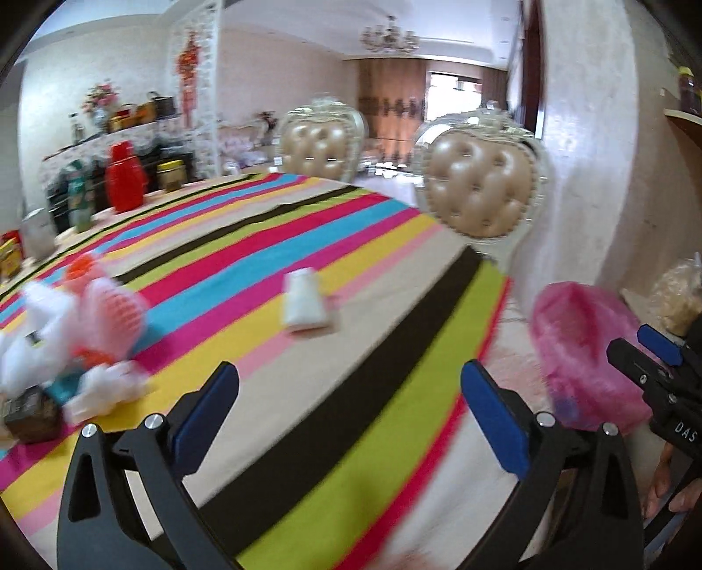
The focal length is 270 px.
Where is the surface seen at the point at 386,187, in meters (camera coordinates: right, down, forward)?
(0.566, -1.611, 4.044)

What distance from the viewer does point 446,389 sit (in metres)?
0.203

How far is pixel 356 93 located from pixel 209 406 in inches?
242.46

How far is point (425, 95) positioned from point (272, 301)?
18.101 feet

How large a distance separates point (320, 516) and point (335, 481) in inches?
1.06

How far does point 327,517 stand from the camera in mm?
119

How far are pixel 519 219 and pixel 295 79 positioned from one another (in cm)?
434.9

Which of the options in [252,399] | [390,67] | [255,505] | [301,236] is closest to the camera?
[255,505]

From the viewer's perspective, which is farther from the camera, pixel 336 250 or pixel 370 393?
pixel 336 250

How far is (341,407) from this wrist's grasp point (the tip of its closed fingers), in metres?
0.080

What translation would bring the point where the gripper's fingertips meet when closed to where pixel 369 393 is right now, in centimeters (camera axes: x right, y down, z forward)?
(1.5, 4.7, 6.9)

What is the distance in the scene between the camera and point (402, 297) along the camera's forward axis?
0.308 m

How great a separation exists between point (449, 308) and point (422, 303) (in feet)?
0.108

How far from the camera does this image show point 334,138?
1153 millimetres

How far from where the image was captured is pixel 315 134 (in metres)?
1.183

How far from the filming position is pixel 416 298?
0.307 m

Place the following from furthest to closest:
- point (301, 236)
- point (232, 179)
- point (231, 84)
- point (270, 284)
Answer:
point (231, 84) → point (232, 179) → point (301, 236) → point (270, 284)

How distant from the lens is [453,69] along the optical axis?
3.527 m

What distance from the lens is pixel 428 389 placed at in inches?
8.01

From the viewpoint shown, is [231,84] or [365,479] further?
[231,84]

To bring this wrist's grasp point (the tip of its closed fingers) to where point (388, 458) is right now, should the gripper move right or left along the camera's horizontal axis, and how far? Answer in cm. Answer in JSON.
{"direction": "right", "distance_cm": 2.6}

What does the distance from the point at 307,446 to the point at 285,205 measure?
20.95 inches

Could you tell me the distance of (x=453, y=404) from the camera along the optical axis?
19.0 centimetres

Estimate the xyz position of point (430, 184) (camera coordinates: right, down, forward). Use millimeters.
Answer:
(301, -391, 934)

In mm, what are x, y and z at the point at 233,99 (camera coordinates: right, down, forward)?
(-1535, -2483, 2651)

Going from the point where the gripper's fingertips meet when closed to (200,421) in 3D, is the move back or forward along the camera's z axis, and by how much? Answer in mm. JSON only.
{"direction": "back", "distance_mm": 57}

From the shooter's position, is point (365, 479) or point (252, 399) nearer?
point (365, 479)
